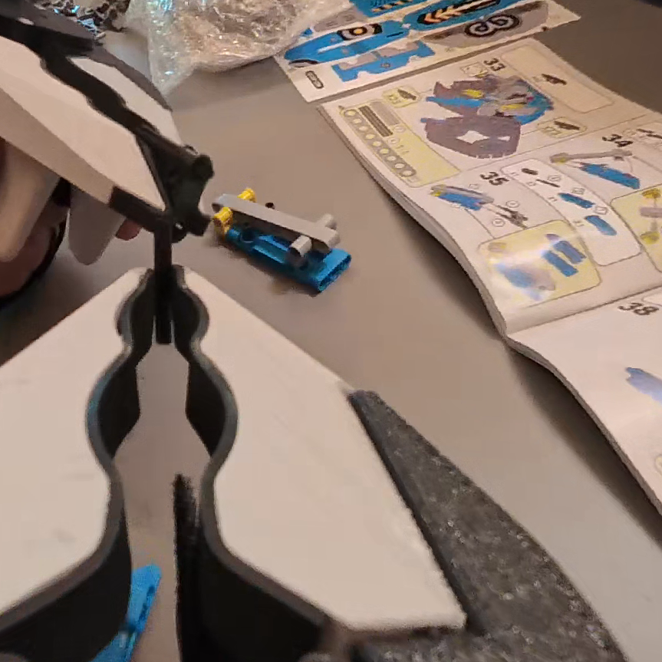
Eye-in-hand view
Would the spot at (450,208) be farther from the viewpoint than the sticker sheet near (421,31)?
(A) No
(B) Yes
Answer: A
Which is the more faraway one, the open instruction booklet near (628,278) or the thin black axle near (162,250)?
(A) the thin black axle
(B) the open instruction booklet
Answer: B
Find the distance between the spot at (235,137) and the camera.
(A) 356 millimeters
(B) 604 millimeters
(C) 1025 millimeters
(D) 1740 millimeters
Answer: A
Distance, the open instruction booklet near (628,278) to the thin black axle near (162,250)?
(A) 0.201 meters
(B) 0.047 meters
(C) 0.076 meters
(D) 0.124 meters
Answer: A
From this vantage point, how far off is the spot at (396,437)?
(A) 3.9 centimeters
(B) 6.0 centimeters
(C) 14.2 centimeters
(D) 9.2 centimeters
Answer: D
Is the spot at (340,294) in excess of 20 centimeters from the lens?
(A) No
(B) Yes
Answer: B
